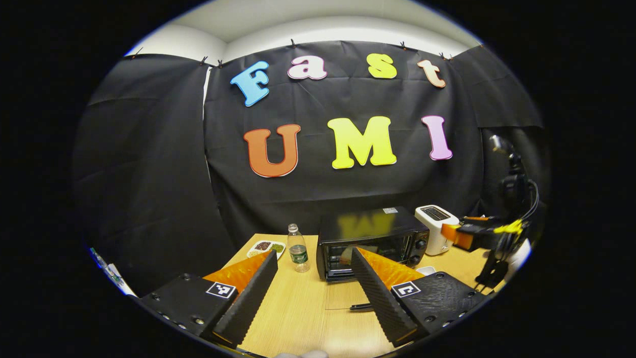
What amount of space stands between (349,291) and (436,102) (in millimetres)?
1116

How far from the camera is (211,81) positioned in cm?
69.7

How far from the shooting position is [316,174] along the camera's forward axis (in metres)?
0.789

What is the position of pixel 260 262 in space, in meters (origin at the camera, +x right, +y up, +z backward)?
(-0.047, -0.077, -0.110)

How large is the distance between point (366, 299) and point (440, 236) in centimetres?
33.3

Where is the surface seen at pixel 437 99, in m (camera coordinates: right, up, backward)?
(0.710, 0.544, -0.647)

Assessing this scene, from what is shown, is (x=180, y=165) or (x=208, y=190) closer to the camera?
(x=180, y=165)

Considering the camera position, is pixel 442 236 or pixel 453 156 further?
pixel 453 156

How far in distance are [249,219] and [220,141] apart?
21.28 inches

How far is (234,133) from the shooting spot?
0.776m

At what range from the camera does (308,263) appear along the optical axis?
47.7cm

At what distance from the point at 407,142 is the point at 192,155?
44.17 inches

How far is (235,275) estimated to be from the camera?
8.4 cm

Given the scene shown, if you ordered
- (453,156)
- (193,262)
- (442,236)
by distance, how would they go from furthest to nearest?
(453,156) > (193,262) > (442,236)

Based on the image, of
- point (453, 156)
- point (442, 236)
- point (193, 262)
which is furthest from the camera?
point (453, 156)

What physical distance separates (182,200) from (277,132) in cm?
63.1

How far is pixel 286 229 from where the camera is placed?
81.4cm

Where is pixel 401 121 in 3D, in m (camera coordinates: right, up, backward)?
(0.454, 0.352, -0.743)

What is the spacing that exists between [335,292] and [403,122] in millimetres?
920

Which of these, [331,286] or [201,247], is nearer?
[331,286]

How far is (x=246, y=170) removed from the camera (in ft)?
2.622

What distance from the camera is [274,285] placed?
406mm

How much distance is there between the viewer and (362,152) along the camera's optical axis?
771 mm
